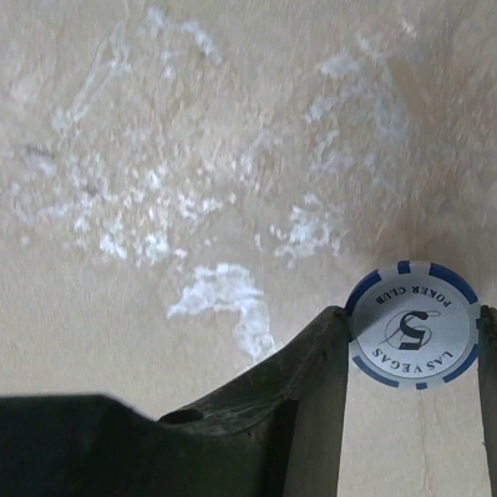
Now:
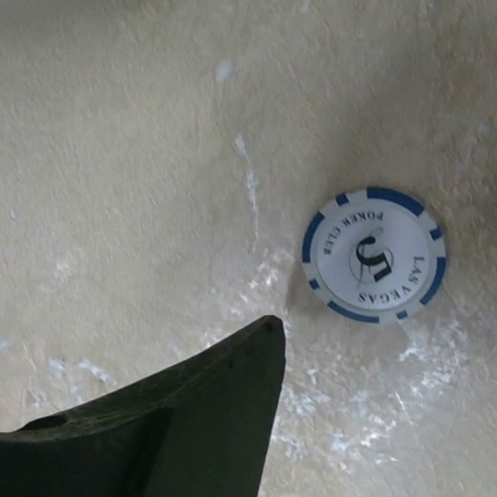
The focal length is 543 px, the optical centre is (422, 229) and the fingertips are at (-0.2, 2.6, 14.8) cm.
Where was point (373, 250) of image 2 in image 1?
out of view
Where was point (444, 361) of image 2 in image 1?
out of view
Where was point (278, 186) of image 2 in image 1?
out of view
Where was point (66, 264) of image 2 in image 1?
out of view
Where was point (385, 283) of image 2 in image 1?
out of view
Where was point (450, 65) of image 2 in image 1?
out of view
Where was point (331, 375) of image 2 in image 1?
[470, 121]
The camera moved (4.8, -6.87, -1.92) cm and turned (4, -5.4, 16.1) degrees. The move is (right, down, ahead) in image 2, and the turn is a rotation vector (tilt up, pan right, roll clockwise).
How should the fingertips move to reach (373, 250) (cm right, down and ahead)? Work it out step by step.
Match in image 1: out of view, so can't triangulate
Depth by eye ≈ 14.8 cm
Right of the camera = (x - centre x) × depth / focal length = (373 - 422) × 14.8 / 543 = -1.3 cm
Down from the camera = (y - centre y) × depth / focal length = (250 - 229) × 14.8 / 543 = 0.6 cm
From the fingertips = (right, down, depth) - fingertips = (-1.3, 0.6, 14.8) - (-0.2, 2.6, 14.8) = (-1.1, -2.0, 0.0) cm
Would the fingertips close on that exact spot? maybe
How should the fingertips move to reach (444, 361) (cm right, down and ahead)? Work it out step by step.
Match in image 1: out of view, so can't triangulate
Depth by eye ≈ 16.3 cm
Right of the camera = (x - centre x) × depth / focal length = (444 - 422) × 16.3 / 543 = 0.7 cm
Down from the camera = (y - centre y) × depth / focal length = (361 - 229) × 16.3 / 543 = 4.0 cm
From the fingertips = (right, down, depth) - fingertips = (0.7, 4.0, 16.3) - (-0.2, 2.6, 14.8) = (0.9, 1.4, 1.5) cm
Would the fingertips close on that exact spot? no
